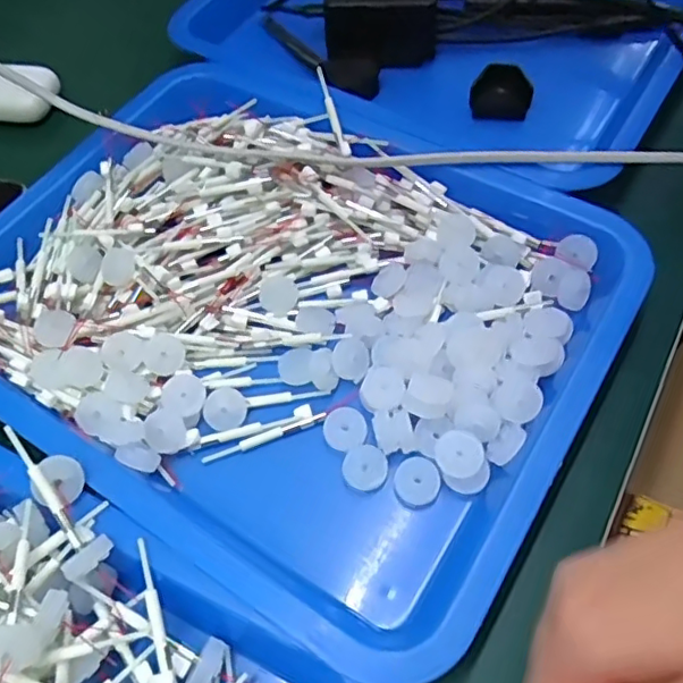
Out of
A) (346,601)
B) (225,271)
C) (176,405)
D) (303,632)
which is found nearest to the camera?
(303,632)

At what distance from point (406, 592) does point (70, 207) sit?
28.3 cm

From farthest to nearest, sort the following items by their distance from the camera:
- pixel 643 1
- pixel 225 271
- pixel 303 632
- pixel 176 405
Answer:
pixel 643 1
pixel 225 271
pixel 176 405
pixel 303 632

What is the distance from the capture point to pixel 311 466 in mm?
313

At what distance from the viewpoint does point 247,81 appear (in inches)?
16.75

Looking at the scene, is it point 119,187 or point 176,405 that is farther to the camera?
point 119,187

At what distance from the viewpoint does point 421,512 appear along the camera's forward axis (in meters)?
0.302

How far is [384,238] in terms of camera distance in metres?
0.369

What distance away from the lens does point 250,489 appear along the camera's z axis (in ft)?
1.014

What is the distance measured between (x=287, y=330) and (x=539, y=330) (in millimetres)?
129

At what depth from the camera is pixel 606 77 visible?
0.484 meters

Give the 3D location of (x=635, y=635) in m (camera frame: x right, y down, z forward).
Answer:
(0.088, 0.088, 0.200)

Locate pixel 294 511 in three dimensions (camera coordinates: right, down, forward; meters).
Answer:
(-0.022, 0.078, 0.303)

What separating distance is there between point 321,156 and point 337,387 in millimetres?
138

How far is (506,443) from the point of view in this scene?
0.301m

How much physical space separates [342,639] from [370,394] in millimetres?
112

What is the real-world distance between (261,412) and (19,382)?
4.67 inches

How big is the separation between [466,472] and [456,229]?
141 millimetres

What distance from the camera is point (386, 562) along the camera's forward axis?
0.291 metres

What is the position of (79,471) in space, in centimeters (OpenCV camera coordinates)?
(-11.3, 5.6, 28.2)

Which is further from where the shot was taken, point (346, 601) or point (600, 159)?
point (600, 159)

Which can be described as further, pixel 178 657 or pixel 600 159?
pixel 600 159

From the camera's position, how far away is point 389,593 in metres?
0.284
